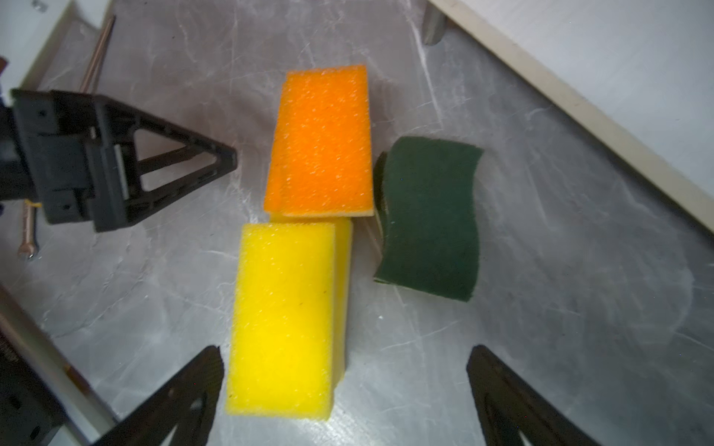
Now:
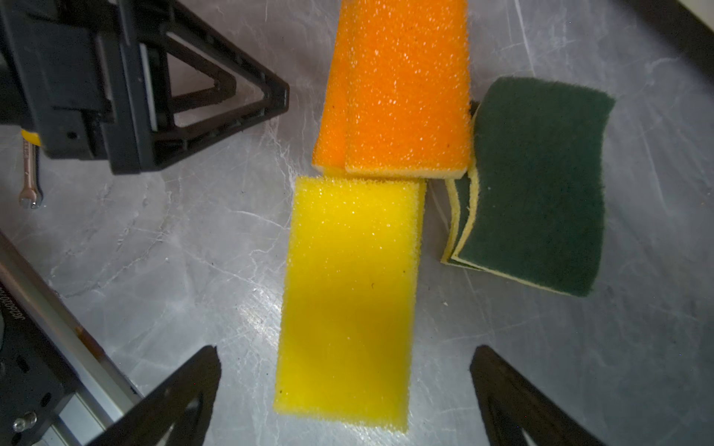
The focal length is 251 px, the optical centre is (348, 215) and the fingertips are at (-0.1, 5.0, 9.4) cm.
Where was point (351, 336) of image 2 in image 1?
[284, 347]
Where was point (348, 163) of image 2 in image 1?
[282, 211]
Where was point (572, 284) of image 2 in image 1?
[456, 292]
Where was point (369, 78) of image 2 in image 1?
[297, 146]
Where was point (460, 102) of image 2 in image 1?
[363, 160]
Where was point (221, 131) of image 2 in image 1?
[181, 191]
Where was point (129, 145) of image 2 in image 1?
[108, 211]
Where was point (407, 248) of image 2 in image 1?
[326, 273]
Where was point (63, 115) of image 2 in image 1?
[60, 194]
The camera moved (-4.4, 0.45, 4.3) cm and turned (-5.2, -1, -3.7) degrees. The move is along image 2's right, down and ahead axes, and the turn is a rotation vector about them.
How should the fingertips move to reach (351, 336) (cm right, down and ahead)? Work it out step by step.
In image 1: (284, 347)
Lens distortion: small
With the camera's turn undone = (284, 347) rotated by (5.2, 1, 3.7) degrees = (284, 315)
Disparity in x = 284 - 351 = -67 px
Pixels from centre = 284 - 348 = -64 px
Depth = (focal length * move right - pixels from centre * move ahead) / disparity = (251 * (-4.4) - (-64) * 4.3) / (-67) = (-1104.4 - (-275.2)) / (-67) = -829.2 / (-67) = 12.4 cm
Right of the camera ~ 0.2 cm
Down from the camera ~ 5.5 cm
From the fingertips = (right, down, depth) - fingertips = (0.2, 5.5, 12.4) - (-0.1, 5.0, 9.4) = (0.3, 0.5, 3.0) cm
Would the fingertips close on that exact spot? no
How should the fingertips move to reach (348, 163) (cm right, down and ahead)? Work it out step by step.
In image 1: (282, 211)
Lens distortion: small
With the camera's turn undone = (282, 211) rotated by (5.2, 1, 3.7) degrees = (287, 184)
Disparity in x = 287 - 348 = -61 px
Pixels from centre = 287 - 348 = -61 px
Depth = (focal length * move right - pixels from centre * move ahead) / disparity = (251 * (-4.4) - (-61) * 4.3) / (-61) = (-1104.4 - (-262.3)) / (-61) = -842.1 / (-61) = 13.8 cm
Right of the camera = (x - centre x) * depth / focal length = (348 - 348) * 13.8 / 251 = 0.0 cm
Down from the camera = (y - centre y) * depth / focal length = (163 - 215) * 13.8 / 251 = -2.9 cm
From the fingertips = (right, down, depth) - fingertips = (0.0, -2.9, 13.8) - (-0.1, 5.0, 9.4) = (0.1, -7.9, 4.4) cm
Would the fingertips close on that exact spot? no
